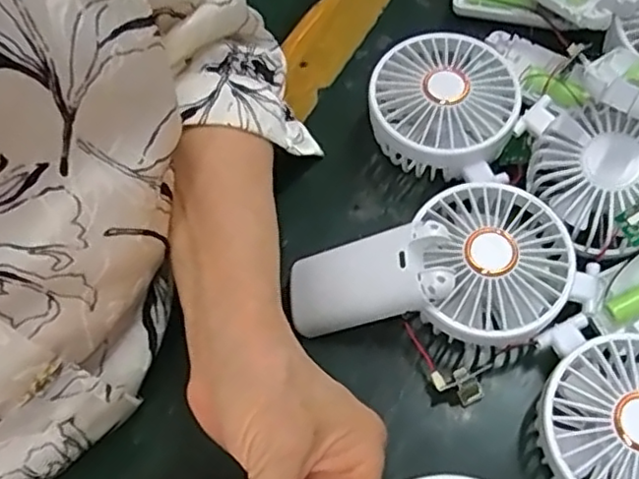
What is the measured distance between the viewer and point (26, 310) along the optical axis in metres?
0.253

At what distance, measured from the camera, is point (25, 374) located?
26.0 centimetres

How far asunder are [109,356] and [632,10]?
1.165ft

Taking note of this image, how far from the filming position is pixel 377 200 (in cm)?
38.3

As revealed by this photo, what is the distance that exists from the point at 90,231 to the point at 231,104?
0.109 meters

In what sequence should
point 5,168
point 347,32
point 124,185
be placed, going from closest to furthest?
point 5,168 < point 124,185 < point 347,32

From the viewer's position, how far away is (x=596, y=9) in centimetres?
37.7

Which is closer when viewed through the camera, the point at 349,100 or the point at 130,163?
the point at 130,163

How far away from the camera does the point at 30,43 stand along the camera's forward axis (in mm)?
208

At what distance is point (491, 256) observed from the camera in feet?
1.027

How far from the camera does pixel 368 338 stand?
34.5cm

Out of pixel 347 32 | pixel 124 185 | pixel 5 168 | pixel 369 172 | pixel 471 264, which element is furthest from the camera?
pixel 347 32

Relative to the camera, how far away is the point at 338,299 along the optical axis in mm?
331

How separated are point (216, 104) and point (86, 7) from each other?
0.359ft

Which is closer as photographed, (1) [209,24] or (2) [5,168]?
(2) [5,168]

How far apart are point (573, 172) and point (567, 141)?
18mm

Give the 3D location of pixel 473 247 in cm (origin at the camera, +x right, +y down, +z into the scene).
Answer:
(7.9, 0.4, 31.5)

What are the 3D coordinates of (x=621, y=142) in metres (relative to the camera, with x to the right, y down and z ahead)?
(0.164, -0.053, 0.328)

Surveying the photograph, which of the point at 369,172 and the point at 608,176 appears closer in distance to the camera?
the point at 608,176

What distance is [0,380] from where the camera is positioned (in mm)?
254

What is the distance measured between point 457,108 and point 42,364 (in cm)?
24.7

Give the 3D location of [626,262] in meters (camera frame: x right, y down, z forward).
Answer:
(0.171, 0.012, 0.333)
